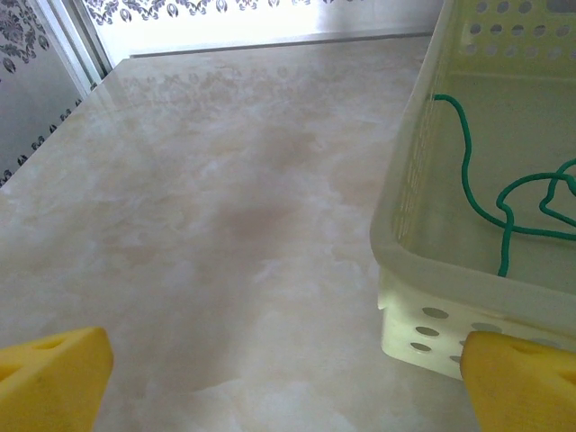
Which one is less deep in the scene, the surface at column 69, row 33 or the surface at column 478, row 26?
The surface at column 478, row 26 is nearer the lens.
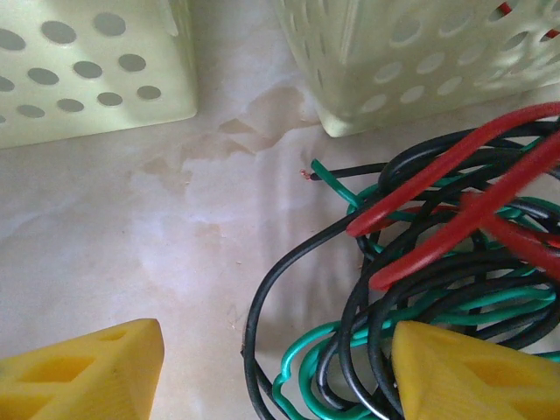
Which one is less deep in the scene, the surface at column 376, row 63 or the surface at column 81, row 224?
The surface at column 376, row 63 is nearer the lens.
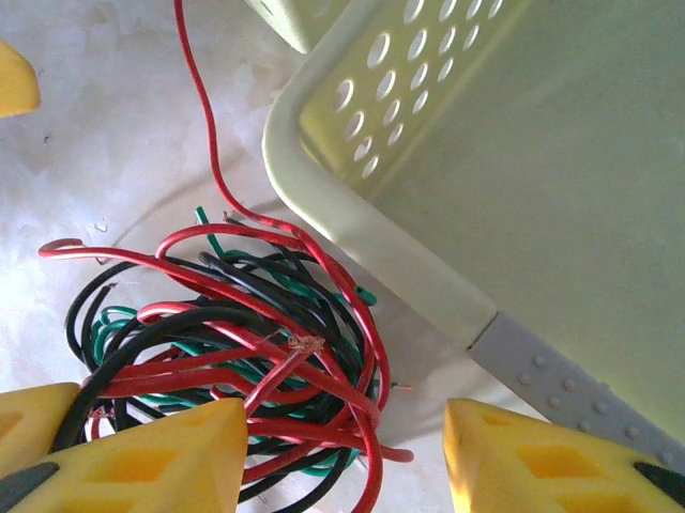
Which one is less deep in the scene, the surface at column 600, row 258 or the surface at column 191, row 436?
The surface at column 191, row 436 is nearer the lens.
